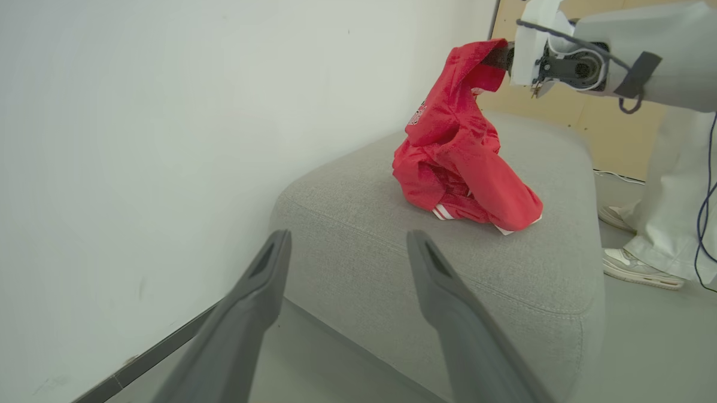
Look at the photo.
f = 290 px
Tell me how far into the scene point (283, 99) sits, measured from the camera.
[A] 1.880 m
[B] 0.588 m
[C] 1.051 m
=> [B] 0.588 m
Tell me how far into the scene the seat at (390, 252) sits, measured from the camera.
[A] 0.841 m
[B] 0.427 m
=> [B] 0.427 m
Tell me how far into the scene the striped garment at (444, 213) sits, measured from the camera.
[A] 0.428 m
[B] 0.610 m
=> [A] 0.428 m
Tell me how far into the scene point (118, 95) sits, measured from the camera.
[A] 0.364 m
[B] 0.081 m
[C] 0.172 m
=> [A] 0.364 m
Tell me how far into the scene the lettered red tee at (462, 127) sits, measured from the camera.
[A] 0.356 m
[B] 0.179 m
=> [A] 0.356 m
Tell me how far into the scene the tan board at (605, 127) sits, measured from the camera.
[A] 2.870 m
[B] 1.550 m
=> [B] 1.550 m
